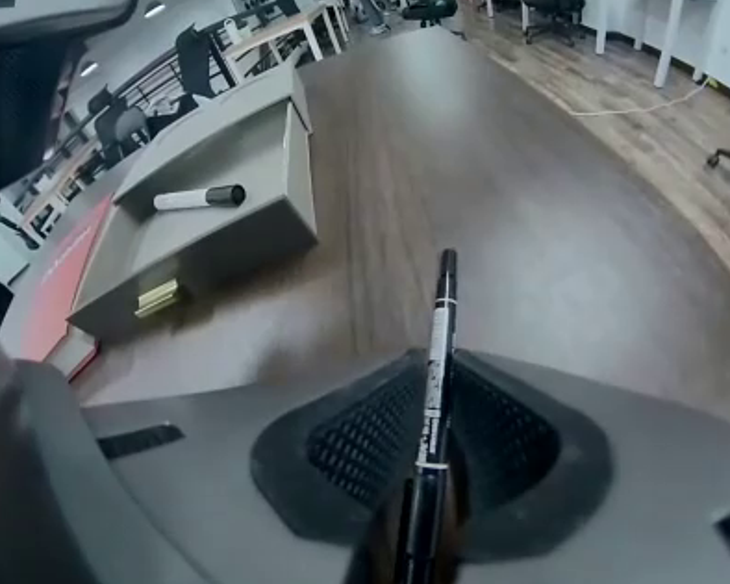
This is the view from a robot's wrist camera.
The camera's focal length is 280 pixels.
Input: How much is the distance from the surface at (262, 371) to the surface at (249, 160)? In mm, please.
Output: 213
Input: How far away from the viewer does the surface at (249, 160) sit? In mm, please.
Output: 269
Input: How far away does the open grey box at pixel (204, 249) sit from the point where this was shot? In mm, please.
Output: 174
Input: Estimate the real-world distance between the surface at (556, 13) and the open grey box at pixel (204, 249). In mm, please.
Output: 3111
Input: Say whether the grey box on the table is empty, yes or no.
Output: No, a marker is in it.
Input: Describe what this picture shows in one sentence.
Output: A gripper holds a slim black pen with a pale label over a brown table, where an open grey drawer-like box with a white and black marker inside sits next to a flat red item.
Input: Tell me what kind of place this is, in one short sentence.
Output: It looks like an office with desks, chairs and a wood-look floor.
